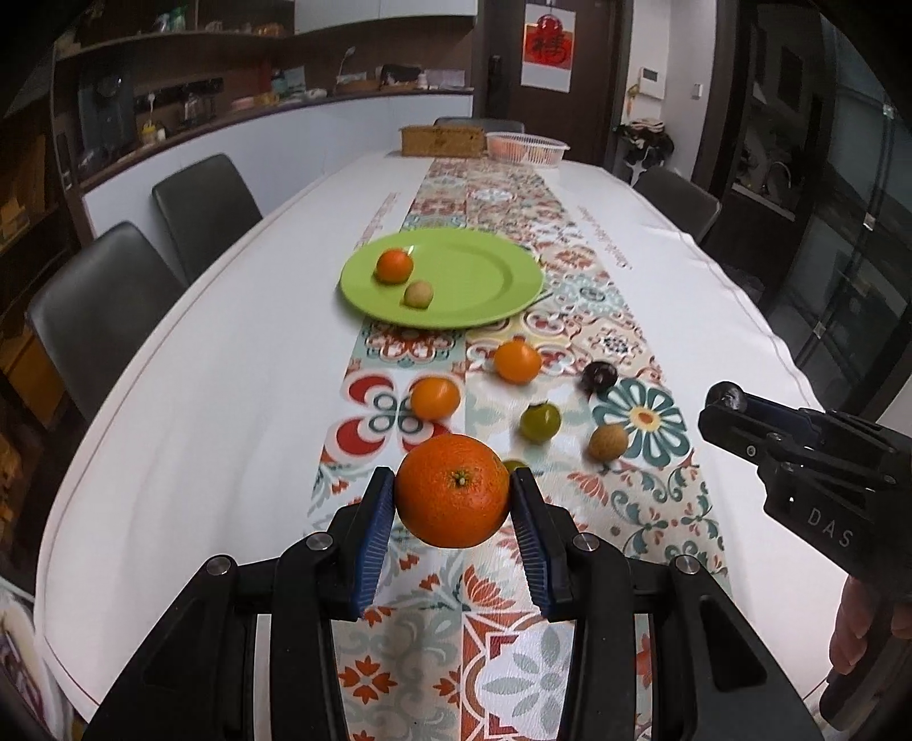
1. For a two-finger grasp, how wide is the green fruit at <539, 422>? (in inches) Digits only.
1.1
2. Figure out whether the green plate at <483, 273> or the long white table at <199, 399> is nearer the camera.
long white table
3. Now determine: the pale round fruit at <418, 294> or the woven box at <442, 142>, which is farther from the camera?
woven box
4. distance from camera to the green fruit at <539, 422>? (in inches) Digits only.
9.0
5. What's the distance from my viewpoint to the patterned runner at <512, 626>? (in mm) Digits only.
158
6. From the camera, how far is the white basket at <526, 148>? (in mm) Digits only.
821
